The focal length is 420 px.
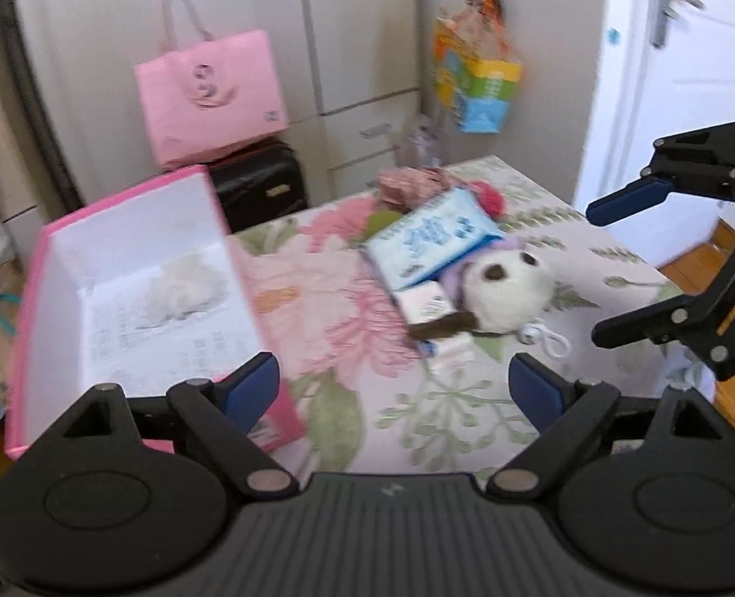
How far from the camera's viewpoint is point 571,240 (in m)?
0.447

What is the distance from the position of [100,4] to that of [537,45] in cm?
96.0

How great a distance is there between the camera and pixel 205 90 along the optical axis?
0.787 metres

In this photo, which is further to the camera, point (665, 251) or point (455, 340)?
point (665, 251)

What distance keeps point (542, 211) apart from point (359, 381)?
12.63 inches

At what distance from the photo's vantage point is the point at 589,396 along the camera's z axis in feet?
0.280

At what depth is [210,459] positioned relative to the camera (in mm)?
72

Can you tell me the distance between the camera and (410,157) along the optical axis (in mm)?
1259

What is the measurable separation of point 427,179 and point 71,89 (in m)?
0.855

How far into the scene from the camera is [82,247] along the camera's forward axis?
38.9 centimetres

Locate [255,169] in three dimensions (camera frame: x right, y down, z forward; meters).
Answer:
(-0.249, -0.280, 0.875)

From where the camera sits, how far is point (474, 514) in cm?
5.5

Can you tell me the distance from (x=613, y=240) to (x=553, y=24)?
51.7 centimetres

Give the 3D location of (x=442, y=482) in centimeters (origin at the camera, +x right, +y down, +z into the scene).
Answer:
(1.2, 3.0, 6.3)

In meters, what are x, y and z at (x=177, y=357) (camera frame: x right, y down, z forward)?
(-0.177, 0.058, 0.364)

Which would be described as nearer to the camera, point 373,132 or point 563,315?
point 563,315

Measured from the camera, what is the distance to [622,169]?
802mm

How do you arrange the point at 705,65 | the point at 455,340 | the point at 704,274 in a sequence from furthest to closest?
the point at 704,274
the point at 705,65
the point at 455,340

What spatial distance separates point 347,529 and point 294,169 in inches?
36.53

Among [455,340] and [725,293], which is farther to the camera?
[455,340]

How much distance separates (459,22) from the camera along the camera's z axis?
0.805 metres

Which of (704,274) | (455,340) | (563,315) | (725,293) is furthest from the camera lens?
(704,274)

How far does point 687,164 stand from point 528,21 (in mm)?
739
